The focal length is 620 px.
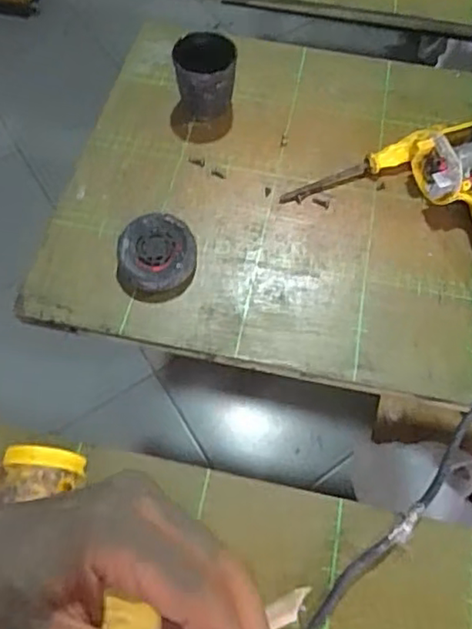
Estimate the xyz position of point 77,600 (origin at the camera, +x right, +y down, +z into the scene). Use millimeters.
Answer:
(-57, 101, 250)

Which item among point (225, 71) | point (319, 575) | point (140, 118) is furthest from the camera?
point (140, 118)

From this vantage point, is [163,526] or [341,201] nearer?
[163,526]

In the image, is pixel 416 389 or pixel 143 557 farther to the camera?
pixel 416 389

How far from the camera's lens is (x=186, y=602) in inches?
9.31

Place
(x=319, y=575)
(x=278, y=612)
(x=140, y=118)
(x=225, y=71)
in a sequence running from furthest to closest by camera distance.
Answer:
(x=140, y=118) → (x=225, y=71) → (x=319, y=575) → (x=278, y=612)

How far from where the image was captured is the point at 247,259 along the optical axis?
0.577 m

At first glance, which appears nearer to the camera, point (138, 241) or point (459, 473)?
point (138, 241)

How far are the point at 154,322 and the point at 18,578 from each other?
1.041 ft

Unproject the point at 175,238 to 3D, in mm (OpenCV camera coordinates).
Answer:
(-53, -70, 550)

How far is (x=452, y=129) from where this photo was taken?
60.7 centimetres

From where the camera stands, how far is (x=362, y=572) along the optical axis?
1.533ft

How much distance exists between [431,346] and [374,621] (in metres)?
0.209

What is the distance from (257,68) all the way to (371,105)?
0.142 m

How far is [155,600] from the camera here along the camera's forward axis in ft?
0.780

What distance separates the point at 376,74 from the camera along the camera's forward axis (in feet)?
2.161

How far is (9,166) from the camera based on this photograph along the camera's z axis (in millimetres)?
1779

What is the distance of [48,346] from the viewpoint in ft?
5.446

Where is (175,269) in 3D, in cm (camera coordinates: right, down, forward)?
(-5.3, -4.3, 54.9)

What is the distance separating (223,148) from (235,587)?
1.547ft

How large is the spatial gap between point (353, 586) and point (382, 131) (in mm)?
419

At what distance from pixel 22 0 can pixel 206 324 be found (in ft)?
5.837

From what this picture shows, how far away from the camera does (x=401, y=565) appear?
1.552 feet
